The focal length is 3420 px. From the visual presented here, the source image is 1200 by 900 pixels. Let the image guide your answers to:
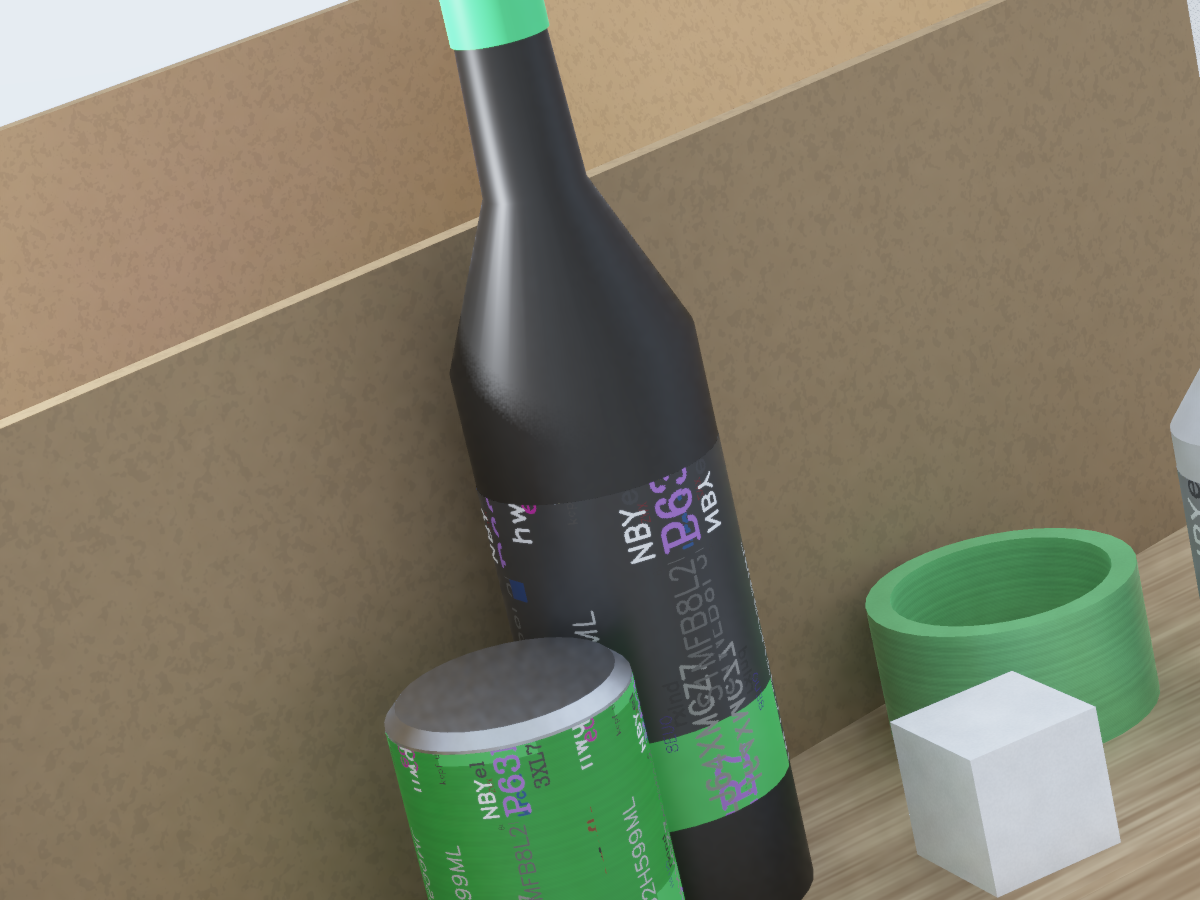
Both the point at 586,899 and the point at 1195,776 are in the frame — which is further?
the point at 1195,776

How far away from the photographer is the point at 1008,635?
1117 mm

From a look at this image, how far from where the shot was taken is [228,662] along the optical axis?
1019 millimetres

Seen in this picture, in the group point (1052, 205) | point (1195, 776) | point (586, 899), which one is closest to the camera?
point (586, 899)

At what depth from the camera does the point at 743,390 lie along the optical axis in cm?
114.7

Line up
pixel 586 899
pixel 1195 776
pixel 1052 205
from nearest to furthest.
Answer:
1. pixel 586 899
2. pixel 1195 776
3. pixel 1052 205

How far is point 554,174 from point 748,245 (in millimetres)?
150

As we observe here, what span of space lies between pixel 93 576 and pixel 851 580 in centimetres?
31.0

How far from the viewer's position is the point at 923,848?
3.544 feet

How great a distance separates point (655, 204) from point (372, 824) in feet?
0.727

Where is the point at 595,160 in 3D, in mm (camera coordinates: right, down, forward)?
(-2, -132, 1559)

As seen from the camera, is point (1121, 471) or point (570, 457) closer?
point (570, 457)

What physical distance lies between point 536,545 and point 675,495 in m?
0.044

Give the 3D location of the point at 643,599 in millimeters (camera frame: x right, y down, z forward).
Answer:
(13, 45, 1022)

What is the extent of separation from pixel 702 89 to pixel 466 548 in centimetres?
46.1

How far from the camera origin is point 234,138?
1.476m

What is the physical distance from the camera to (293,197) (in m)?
1.499

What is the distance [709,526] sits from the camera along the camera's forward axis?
3.380 ft

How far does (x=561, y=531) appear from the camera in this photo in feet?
3.338

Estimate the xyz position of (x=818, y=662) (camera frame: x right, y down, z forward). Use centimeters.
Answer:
(7.6, 7.3, 118.3)

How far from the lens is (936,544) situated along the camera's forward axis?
3.990 ft

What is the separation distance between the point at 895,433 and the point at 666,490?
199mm

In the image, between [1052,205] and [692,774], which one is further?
[1052,205]
